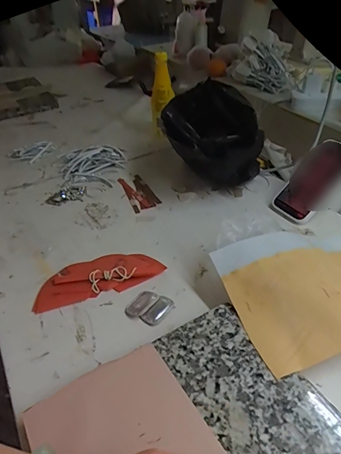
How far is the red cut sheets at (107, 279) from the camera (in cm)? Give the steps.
Edges: (34, 303), (166, 267)
Physical span ≈ 21.5 cm
Apparent span = sqrt((166 - 34)^2 + (303 - 267)^2) = 137 px
Focal length ≈ 360 px
Distance from the camera = focal length * physical span / apparent span = 360 * 21.5 / 137 = 56.5 cm
